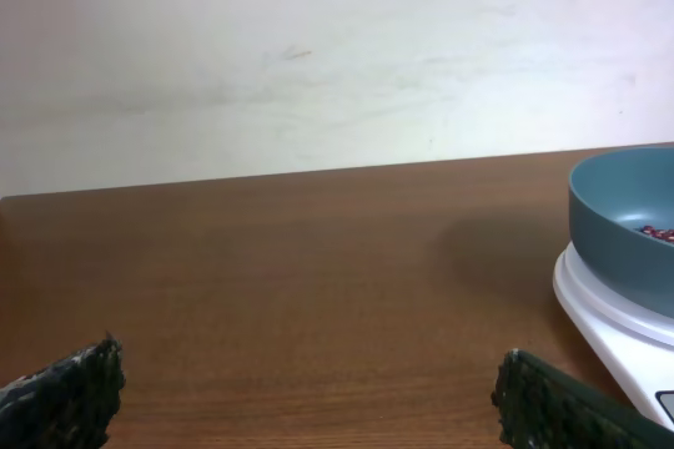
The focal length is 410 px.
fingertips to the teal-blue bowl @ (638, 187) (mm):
370
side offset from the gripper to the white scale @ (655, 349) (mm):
right: 219
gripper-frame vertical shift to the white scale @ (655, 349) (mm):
down: 113
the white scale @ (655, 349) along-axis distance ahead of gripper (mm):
126
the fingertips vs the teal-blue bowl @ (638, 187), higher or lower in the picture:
lower
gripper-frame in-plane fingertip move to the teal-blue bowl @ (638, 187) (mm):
right: 271 / down: 48
